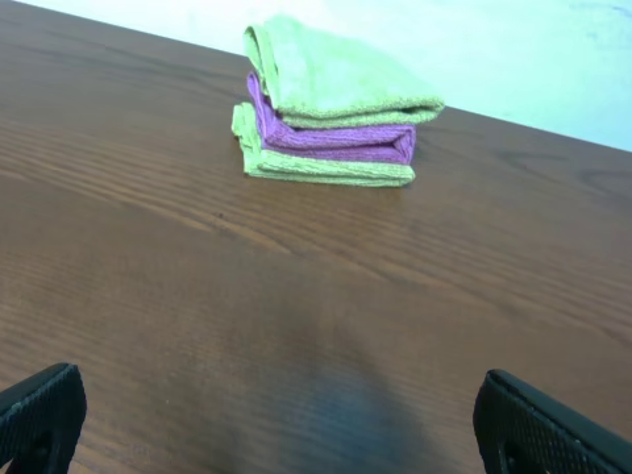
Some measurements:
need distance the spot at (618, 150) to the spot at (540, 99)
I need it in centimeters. Straight line: 12.2 cm.
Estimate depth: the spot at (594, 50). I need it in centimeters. I'd say 53.9 cm.
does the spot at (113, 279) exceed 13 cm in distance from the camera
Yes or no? Yes
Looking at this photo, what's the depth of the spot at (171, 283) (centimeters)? Around 28.0 cm.
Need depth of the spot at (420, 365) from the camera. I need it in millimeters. Around 277 mm.
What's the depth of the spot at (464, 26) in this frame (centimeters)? 53.8 cm from the camera.
